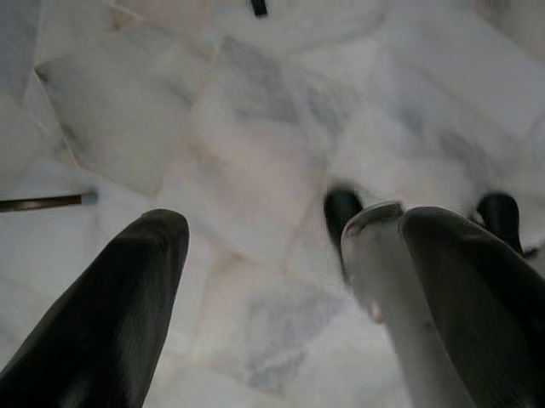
Prompt: What's the range from the camera to the floor at 256,110 (millimeters)? Tell me briefly.
Response: I'd estimate 606 mm.

Prompt: Between the point at 137,244 and the point at 343,131, which is nearer the lens? Tell me briefly.
Response: The point at 137,244 is nearer the lens.

Prompt: Say the depth of the point at 287,164. Use millimeters. Tell me briefly.
Response: Roughly 613 mm.

Prompt: distance camera the point at 333,201
Use millimeters. Tell me briefly.
Response: The point at 333,201 sits about 601 mm away.

